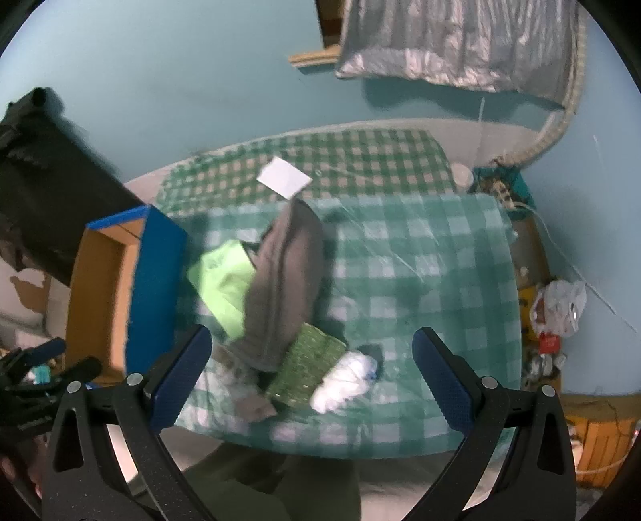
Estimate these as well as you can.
the depth move for the white paper at x=279, y=176 to reach the grey cloth at x=281, y=295, relative to the camera, is closer
The vertical direction in the picture that takes the grey cloth at x=281, y=295 to the white paper at x=279, y=176 is up.
Judged by distance to the camera, the glittery green scrubber at x=315, y=351 versus the white paper at x=279, y=176 is closer.
The vertical direction in the picture that takes the white paper at x=279, y=176 to the glittery green scrubber at x=315, y=351 is down.
